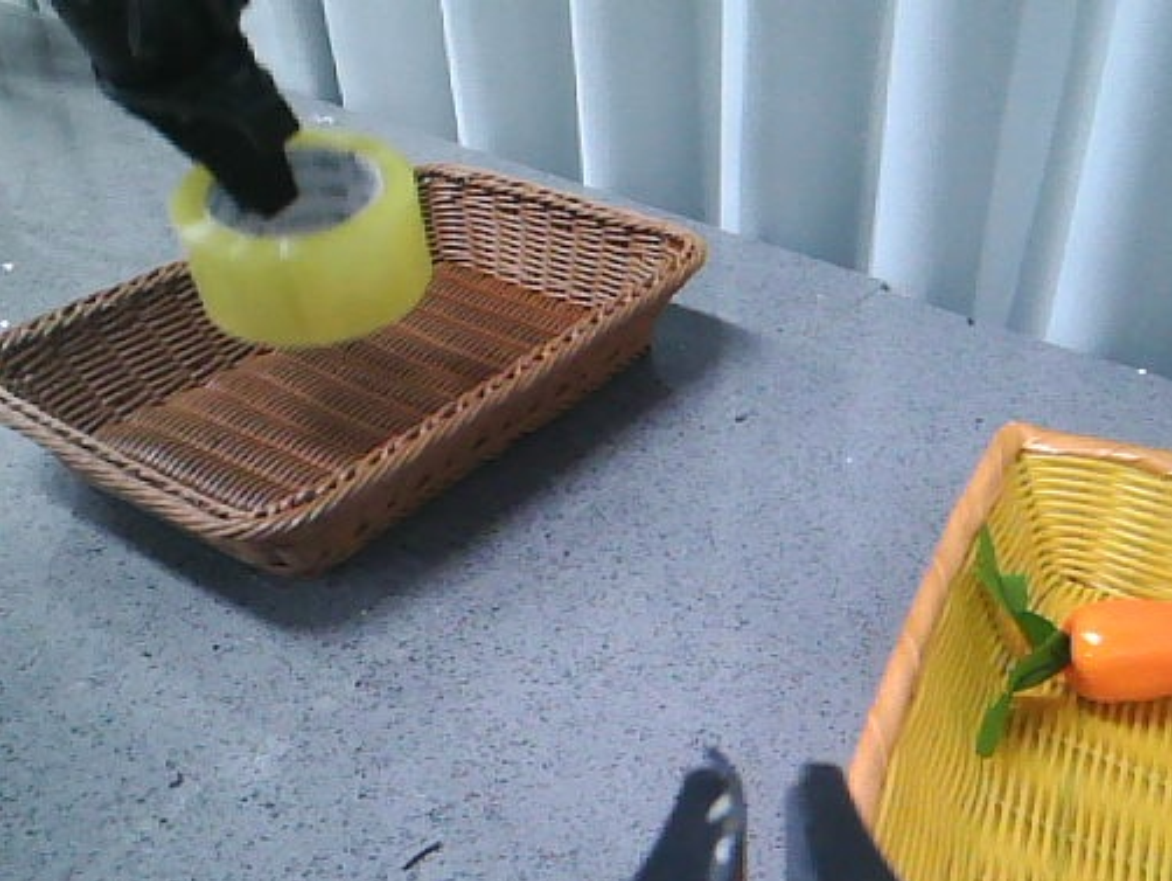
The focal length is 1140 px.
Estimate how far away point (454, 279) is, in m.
0.752
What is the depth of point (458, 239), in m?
0.767
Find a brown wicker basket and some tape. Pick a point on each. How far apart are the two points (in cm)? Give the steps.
Brown wicker basket: at (283, 456), depth ≈ 59.6 cm
Tape: at (314, 274), depth ≈ 53.2 cm
Offset across the image ≈ 8.9 cm
Depth offset = 59.6 - 53.2 = 6.4 cm
Straight-line distance = √(offset across the image² + depth offset²) = √(8.9² + 6.4²) = 11.0 cm
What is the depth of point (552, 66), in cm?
87.9
